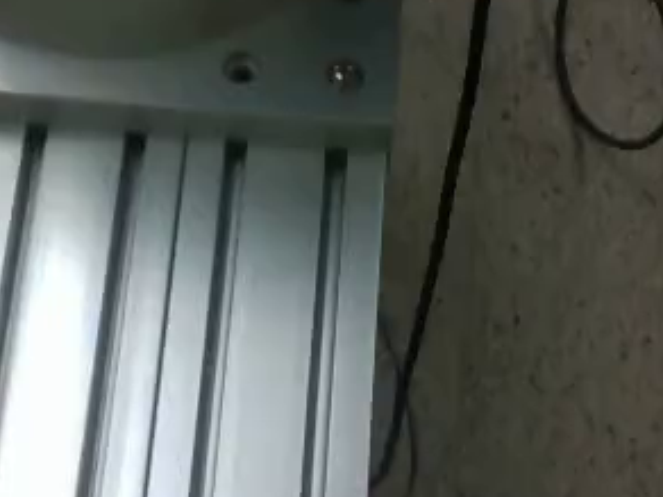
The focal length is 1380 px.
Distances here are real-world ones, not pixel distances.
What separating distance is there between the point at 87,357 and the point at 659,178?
3.261ft

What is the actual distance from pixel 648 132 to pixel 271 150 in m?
0.963

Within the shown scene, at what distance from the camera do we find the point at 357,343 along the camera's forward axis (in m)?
0.396

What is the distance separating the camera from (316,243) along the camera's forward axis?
405 millimetres

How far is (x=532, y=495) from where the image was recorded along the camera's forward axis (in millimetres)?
1190

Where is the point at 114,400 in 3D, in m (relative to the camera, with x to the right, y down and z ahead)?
(-0.061, 0.043, 0.387)

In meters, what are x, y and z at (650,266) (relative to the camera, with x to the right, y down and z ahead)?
(0.282, 0.015, 1.273)

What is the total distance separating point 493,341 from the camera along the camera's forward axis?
123.6 centimetres

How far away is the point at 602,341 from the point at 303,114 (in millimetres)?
890

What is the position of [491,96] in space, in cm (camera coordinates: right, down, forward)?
(15.1, -14.4, 132.5)

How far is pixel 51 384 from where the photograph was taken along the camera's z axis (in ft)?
1.258

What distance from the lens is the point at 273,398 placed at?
0.387 m

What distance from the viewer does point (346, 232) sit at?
406 millimetres

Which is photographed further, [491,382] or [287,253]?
[491,382]

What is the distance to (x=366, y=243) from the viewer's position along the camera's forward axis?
0.406m

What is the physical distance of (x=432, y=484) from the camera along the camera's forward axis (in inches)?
46.75

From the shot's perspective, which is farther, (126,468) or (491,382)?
(491,382)

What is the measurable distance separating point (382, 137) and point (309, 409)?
8.1cm

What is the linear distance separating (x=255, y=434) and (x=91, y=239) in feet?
0.242

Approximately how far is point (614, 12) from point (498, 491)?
0.485m
